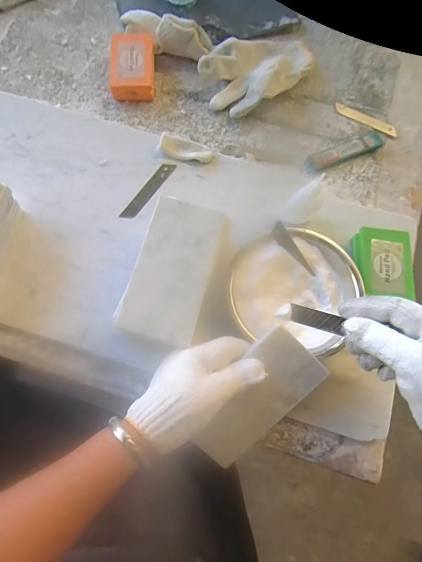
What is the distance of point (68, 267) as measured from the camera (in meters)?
0.441

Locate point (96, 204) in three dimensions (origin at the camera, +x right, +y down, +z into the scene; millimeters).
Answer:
(-147, -98, 471)

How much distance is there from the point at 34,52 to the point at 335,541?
1.483m

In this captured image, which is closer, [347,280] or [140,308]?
[140,308]

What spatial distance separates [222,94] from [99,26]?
243mm

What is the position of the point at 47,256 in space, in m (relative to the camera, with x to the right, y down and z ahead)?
(-0.198, -0.030, 0.445)

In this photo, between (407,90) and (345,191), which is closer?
(345,191)

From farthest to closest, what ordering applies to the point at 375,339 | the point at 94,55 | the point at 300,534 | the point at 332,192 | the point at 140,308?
1. the point at 300,534
2. the point at 94,55
3. the point at 332,192
4. the point at 140,308
5. the point at 375,339

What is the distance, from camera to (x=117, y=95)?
1.732ft

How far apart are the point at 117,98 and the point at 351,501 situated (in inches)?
53.59

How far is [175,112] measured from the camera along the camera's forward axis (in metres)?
0.540

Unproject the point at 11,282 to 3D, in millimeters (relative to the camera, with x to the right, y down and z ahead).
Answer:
(-234, 2, 431)

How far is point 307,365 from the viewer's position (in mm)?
375

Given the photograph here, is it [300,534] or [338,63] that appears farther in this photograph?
[300,534]

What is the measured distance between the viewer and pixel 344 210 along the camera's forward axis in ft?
1.633

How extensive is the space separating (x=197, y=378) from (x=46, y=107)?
452 millimetres

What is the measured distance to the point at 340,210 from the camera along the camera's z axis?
497mm

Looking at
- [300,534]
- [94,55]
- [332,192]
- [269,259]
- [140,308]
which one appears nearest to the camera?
[140,308]

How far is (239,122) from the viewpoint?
539 millimetres

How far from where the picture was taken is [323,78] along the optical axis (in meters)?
0.569

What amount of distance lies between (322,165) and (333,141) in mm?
52

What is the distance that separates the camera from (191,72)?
1.865 feet

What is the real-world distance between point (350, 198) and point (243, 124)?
189mm
